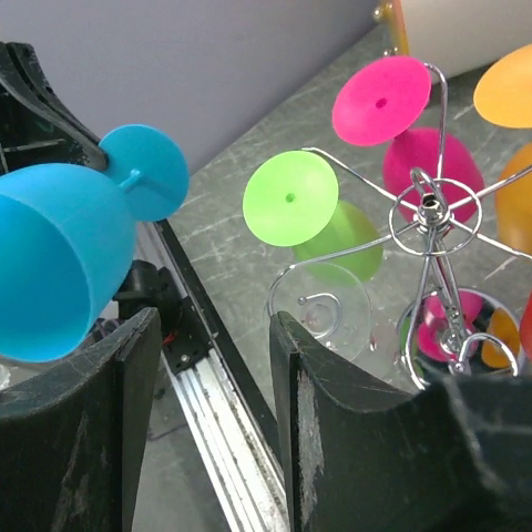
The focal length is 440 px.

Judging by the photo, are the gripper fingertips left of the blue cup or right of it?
Right
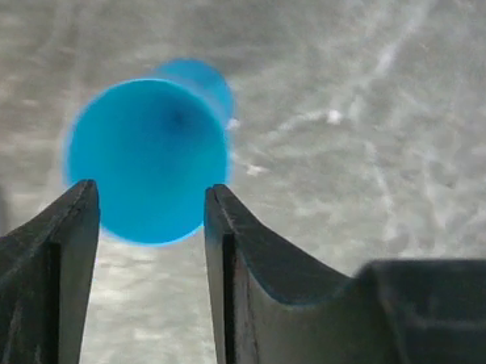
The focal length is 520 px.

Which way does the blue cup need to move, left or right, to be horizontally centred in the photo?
Right
